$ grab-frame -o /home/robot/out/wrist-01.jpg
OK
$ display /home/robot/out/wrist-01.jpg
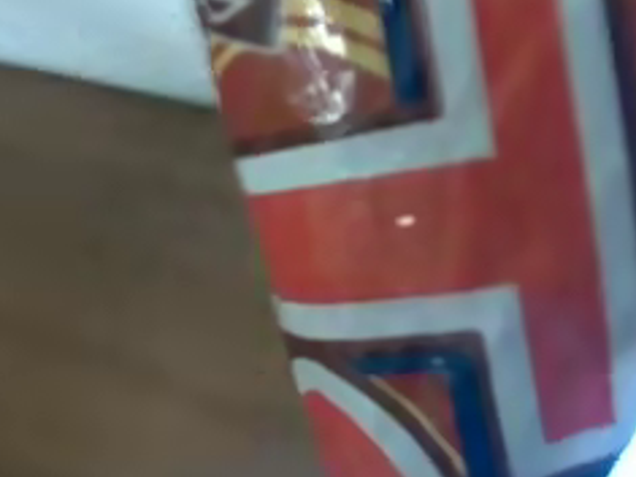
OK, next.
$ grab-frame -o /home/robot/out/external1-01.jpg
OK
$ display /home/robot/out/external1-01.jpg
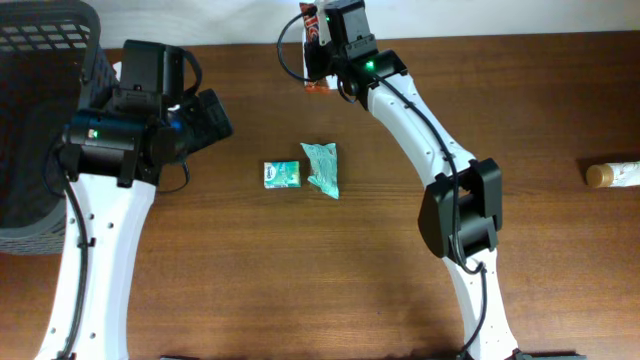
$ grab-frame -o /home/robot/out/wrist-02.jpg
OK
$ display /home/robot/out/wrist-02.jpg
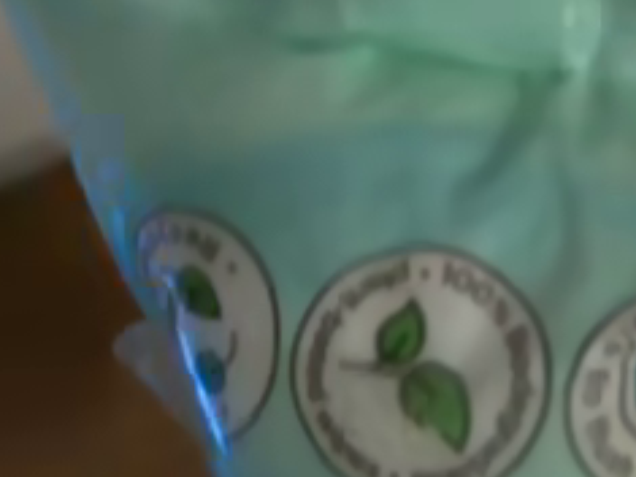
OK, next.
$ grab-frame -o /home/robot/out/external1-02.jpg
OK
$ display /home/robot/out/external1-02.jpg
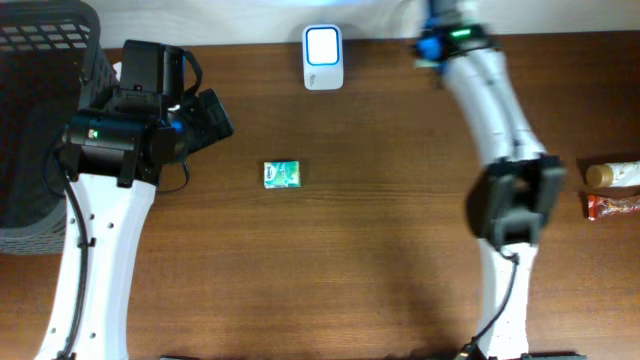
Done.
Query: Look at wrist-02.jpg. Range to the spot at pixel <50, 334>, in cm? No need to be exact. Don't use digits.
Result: Twenty-eight centimetres.
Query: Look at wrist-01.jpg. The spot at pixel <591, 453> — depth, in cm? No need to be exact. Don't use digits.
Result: Six centimetres.
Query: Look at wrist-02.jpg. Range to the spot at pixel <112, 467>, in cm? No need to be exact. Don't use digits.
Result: Twenty-six centimetres.
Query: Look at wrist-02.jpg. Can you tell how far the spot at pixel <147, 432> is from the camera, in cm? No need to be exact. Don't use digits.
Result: Twenty-six centimetres.
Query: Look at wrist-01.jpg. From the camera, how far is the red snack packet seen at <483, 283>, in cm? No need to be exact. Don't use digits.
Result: Six centimetres.
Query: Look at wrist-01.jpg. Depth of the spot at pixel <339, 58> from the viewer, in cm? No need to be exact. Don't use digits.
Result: Six centimetres.
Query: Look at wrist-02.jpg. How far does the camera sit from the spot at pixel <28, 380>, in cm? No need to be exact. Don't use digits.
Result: Twenty-seven centimetres.
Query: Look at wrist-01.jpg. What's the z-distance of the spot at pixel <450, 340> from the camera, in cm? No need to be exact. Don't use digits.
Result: Six centimetres.
